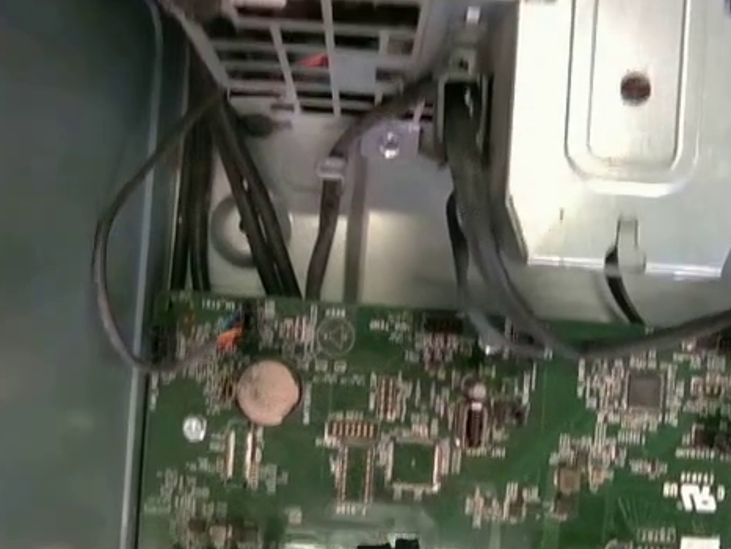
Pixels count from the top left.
1. Is the green circuit board seen at column 405, row 447 less than 100 mm away from where the picture was taken?
1) Yes
2) No
2
2. I'm checking: point column 443, row 460 further than 320 mm from the camera?
1) No
2) Yes
1
3. Do you think point column 190, row 221 or point column 705, row 214 is closer to the camera?
1) point column 705, row 214
2) point column 190, row 221
1
4. Please tell me the depth of point column 601, row 402 as seen from the camera.
1) 113 mm
2) 364 mm
3) 203 mm
4) 63 mm
3
